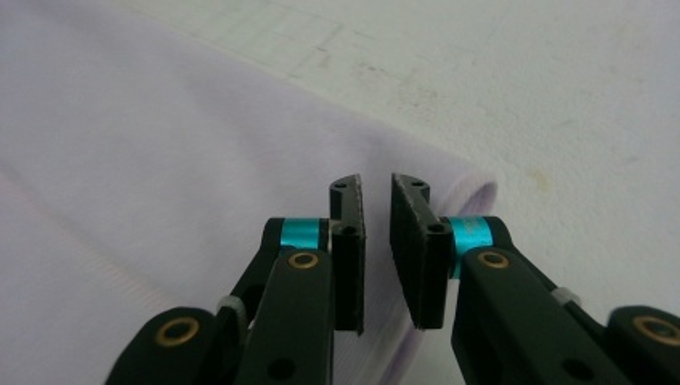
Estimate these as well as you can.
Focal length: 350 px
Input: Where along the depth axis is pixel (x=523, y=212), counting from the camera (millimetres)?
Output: about 127 millimetres
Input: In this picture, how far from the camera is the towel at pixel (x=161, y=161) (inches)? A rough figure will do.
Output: about 6 inches
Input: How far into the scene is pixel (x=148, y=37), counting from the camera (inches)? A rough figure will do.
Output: about 8 inches
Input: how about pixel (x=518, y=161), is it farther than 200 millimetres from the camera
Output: no
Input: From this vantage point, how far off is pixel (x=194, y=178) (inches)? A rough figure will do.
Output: about 6 inches
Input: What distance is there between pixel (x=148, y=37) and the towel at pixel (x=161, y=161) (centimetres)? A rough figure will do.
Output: about 9 centimetres
